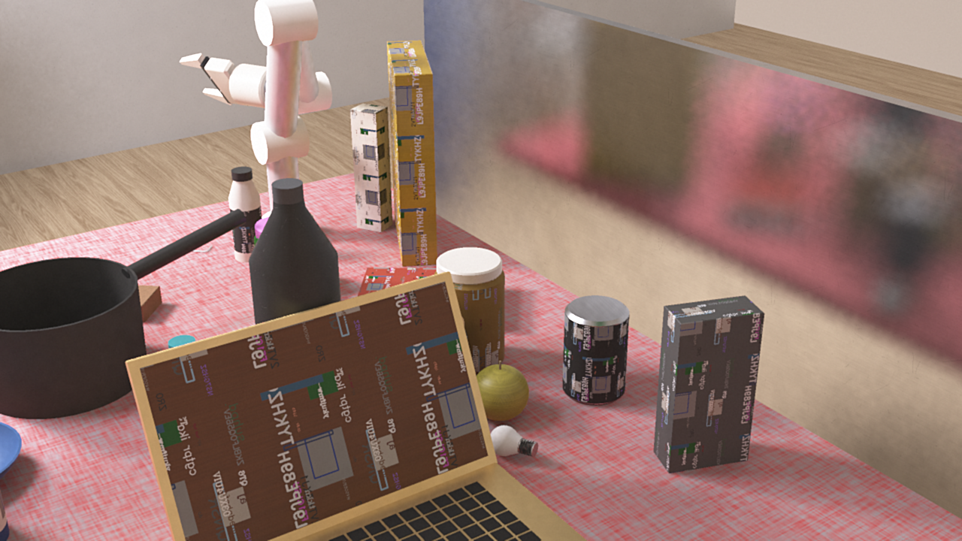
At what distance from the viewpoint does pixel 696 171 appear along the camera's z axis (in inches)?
58.84

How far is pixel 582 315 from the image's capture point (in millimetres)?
1248

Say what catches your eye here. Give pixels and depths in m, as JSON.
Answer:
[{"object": "can", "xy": [595, 349], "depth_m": 1.246}, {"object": "box", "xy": [371, 167], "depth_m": 1.708}]

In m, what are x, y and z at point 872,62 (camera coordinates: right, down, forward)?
(2.055, -1.091, 5.806)

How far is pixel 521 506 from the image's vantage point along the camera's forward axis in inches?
42.94

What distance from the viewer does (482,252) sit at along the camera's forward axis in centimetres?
134.2

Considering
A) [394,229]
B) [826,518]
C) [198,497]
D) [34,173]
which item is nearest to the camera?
[198,497]

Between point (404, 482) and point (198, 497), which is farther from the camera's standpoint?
point (404, 482)

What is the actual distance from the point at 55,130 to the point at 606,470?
3787 millimetres

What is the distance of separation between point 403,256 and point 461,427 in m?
0.525

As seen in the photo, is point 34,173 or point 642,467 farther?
point 34,173

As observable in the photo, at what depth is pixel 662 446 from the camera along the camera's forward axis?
1167 mm

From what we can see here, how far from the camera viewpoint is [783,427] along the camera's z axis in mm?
1237

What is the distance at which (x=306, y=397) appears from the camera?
106.0cm

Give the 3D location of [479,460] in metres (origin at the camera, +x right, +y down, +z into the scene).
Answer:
(-0.002, 0.197, 1.150)

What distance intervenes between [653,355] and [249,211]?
24.84 inches

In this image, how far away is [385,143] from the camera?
1.711 meters

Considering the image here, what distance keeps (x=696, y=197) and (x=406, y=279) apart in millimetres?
412
